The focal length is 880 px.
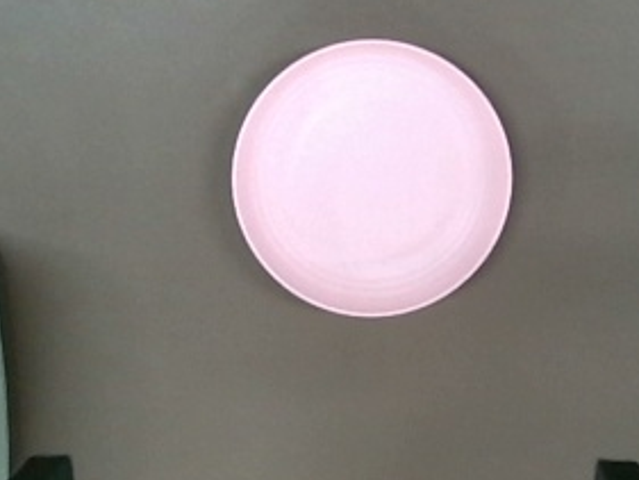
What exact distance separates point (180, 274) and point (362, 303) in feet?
0.455

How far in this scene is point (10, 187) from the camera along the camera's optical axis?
0.667 metres

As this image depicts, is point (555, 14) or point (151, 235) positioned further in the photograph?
point (151, 235)

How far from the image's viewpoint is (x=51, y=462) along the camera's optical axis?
14.9cm

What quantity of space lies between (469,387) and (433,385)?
28 mm

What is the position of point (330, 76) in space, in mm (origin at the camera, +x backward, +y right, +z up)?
(-630, 9, 118)

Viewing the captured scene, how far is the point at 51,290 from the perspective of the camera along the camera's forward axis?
68.3 centimetres

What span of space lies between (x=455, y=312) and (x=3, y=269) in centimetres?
34.2

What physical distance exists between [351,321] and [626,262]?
0.215 meters

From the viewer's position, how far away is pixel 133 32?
0.637 meters

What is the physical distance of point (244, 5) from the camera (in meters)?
0.629

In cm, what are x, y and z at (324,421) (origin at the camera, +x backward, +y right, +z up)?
(-69.8, 0.5, -14.0)

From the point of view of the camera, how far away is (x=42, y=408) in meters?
0.705

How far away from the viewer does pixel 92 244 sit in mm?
674

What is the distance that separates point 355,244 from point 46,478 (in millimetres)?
519

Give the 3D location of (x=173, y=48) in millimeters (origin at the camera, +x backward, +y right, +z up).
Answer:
(-638, -104, 138)

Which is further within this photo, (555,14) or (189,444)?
(189,444)

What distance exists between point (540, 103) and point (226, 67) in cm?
23.1

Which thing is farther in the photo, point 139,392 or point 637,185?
point 139,392

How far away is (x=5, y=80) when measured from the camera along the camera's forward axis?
649 millimetres

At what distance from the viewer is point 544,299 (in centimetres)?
66.8
